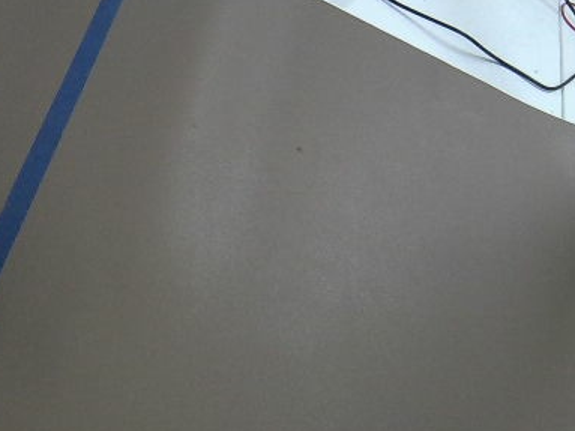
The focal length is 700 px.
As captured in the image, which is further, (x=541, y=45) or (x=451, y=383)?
(x=541, y=45)

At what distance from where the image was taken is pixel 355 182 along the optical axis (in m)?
0.39

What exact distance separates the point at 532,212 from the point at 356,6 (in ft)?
0.89

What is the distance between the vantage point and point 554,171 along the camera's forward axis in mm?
464

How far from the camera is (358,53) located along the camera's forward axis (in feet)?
1.42

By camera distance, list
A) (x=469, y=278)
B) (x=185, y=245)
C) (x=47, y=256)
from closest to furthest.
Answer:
1. (x=47, y=256)
2. (x=185, y=245)
3. (x=469, y=278)

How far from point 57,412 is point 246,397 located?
8.1 centimetres

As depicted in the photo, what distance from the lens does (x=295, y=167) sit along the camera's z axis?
371 millimetres

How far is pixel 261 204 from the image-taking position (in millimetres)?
351

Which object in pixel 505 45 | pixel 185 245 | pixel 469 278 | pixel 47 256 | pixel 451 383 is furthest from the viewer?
pixel 505 45

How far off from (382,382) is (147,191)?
5.68 inches

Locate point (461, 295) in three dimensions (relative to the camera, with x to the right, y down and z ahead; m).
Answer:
(0.094, 0.043, 0.383)

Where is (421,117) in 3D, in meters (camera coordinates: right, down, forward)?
(0.081, -0.059, 0.431)

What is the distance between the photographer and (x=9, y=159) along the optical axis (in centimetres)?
30.2

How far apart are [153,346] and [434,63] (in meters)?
0.27

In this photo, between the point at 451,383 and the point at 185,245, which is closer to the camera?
the point at 185,245

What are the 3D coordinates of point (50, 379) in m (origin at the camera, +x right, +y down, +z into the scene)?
(-0.094, 0.065, 0.269)

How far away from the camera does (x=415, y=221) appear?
0.39 m

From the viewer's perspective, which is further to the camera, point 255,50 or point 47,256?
point 255,50

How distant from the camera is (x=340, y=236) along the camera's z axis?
364mm

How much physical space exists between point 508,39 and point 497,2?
1.89 inches

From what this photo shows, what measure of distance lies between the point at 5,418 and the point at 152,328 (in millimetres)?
69

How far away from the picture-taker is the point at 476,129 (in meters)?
0.45
